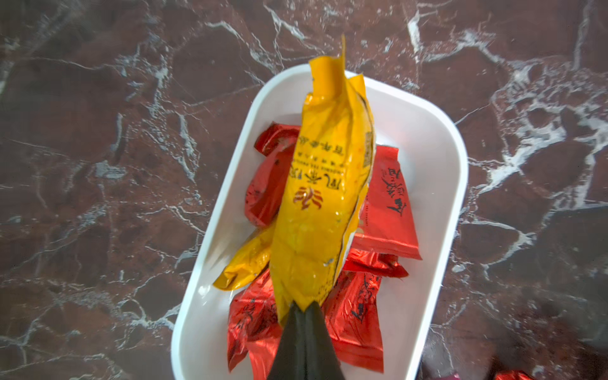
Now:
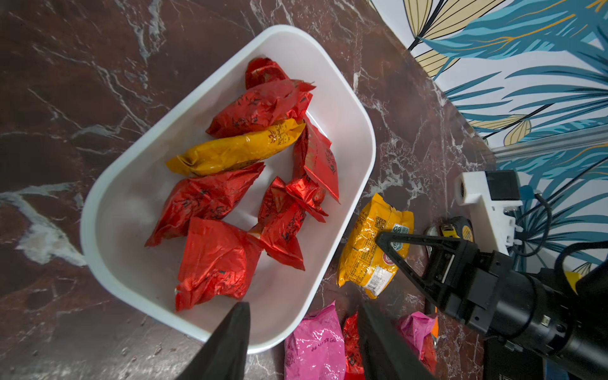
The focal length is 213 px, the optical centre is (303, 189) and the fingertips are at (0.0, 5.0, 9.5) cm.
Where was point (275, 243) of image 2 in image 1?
[341, 334]
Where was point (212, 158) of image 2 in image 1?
[244, 269]
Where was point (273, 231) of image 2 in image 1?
[336, 319]
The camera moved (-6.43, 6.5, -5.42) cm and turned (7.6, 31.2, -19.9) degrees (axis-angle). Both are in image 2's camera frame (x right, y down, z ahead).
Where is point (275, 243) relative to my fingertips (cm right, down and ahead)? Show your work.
Match in image 1: (341, 334)
Lens distortion: small
Corrected for the turn = (341, 334) rotated by (-7.6, -31.2, 19.9) degrees = (146, 386)
Parallax in y = 386 - 243 = 143 px
Pixels from centre = 386 - 189 = 197 px
Depth = (focal length * move down - pixels from centre * move ahead) / parallax = (213 * 6.5 - 197 * (-5.42)) / 143 = (1384.5 - (-1067.74)) / 143 = 2452.24 / 143 = 17.1 cm
Right of the camera ≈ -2.3 cm
Down from the camera ≈ 4.1 cm
Offset = (right, down, depth) - fingertips = (-2.3, 4.1, 17.1) - (0.0, 5.0, 9.5) = (-2.3, -0.9, 7.6) cm
Would closing now pinch that exact spot? no
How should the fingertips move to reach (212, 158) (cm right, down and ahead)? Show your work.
Match in image 1: (244, 269)
Lens distortion: small
Corrected for the turn = (244, 269) rotated by (-7.6, -31.2, 19.9) degrees = (15, 284)
Parallax in x = 15 - 212 = -197 px
Pixels from centre = 15 - 303 = -288 px
Depth = (focal length * move right - pixels from centre * move ahead) / parallax = (213 * (-6.43) - (-288) * (-5.42)) / (-197) = (-1369.59 - 1560.96) / (-197) = -2930.55 / (-197) = 14.9 cm
Right of the camera ≈ -6.4 cm
Down from the camera ≈ -2.0 cm
Offset = (right, down, depth) - fingertips = (-6.4, -2.0, 14.9) - (0.0, 5.0, 9.5) = (-6.4, -7.0, 5.4) cm
Would closing now pinch that exact spot? no
